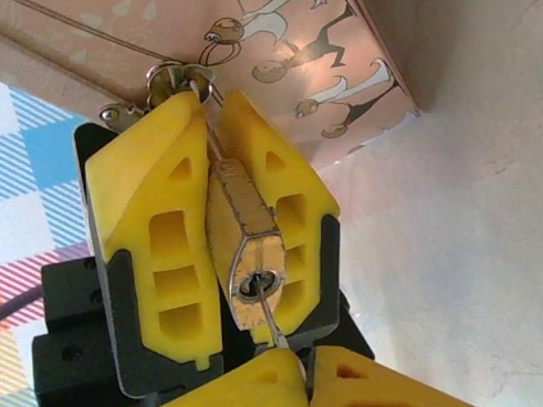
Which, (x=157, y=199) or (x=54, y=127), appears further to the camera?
(x=54, y=127)

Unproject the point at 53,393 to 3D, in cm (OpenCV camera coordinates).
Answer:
(-6.1, 5.3, 14.6)

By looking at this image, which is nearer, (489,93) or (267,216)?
(267,216)

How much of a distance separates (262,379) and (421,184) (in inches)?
8.01

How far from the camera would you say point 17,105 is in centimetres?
72.2

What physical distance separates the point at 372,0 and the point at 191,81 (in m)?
0.15

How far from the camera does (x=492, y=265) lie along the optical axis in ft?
0.71

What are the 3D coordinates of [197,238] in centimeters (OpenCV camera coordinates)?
(-1.7, 0.8, 12.0)

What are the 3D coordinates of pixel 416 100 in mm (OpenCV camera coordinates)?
(70, -50, 238)

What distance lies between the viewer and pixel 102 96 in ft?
0.48

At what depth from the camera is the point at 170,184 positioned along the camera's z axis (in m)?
0.11

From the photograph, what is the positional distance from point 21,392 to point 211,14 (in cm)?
75.0

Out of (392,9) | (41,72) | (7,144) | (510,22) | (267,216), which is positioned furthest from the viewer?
(7,144)

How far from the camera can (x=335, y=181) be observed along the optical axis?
0.44m

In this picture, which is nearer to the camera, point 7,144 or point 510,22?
point 510,22

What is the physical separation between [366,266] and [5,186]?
0.55m

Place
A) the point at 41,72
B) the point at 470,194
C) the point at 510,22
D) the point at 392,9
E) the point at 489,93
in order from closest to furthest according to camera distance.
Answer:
the point at 41,72 < the point at 510,22 < the point at 489,93 < the point at 470,194 < the point at 392,9

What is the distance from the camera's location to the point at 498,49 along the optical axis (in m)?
0.17

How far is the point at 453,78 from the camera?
7.88 inches

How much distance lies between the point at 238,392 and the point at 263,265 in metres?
0.04

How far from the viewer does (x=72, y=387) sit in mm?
147

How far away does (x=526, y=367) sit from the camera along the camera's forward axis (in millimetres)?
212
